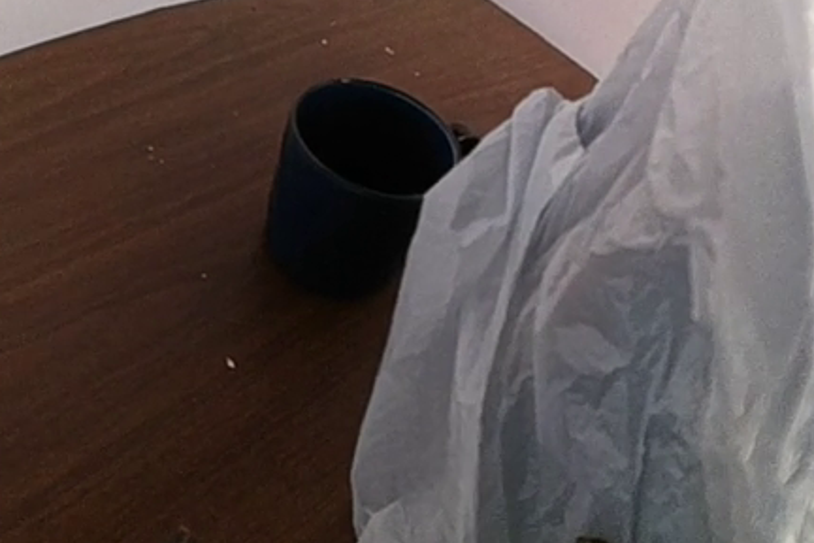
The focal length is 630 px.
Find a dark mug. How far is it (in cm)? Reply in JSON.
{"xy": [366, 148], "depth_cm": 35.8}
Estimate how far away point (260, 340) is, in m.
0.314
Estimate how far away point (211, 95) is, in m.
0.422
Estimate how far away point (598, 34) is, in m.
0.684
